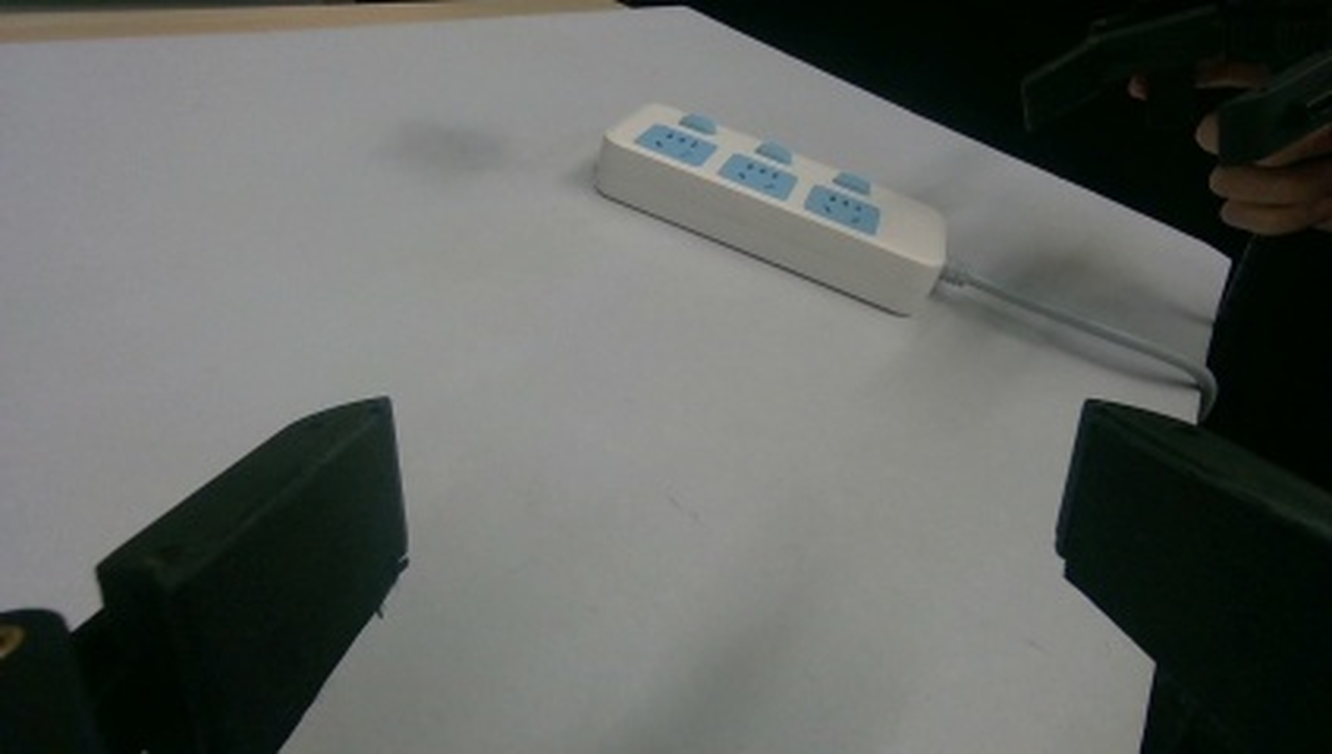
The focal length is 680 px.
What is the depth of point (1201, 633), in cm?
6.7
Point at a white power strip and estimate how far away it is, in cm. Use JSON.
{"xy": [705, 177], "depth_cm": 30.6}
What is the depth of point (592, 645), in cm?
16.1
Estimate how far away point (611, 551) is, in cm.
18.2
